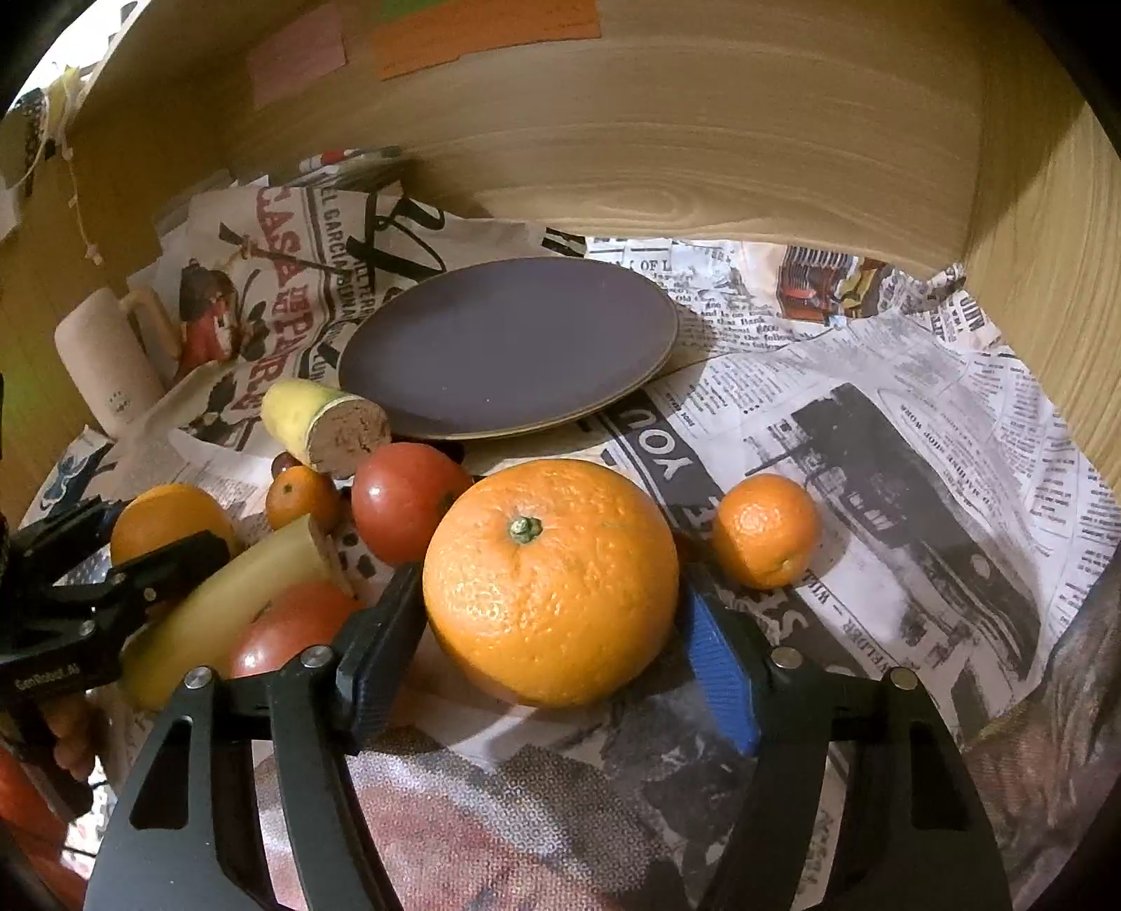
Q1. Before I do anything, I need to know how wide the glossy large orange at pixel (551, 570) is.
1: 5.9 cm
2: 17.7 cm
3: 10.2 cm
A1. 1

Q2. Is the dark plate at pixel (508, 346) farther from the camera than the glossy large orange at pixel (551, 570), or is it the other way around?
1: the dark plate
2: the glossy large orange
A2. 1

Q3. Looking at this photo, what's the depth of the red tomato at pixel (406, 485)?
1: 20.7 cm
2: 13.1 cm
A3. 2

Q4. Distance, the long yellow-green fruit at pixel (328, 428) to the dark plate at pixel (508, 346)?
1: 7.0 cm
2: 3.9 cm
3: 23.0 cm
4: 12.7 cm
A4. 4

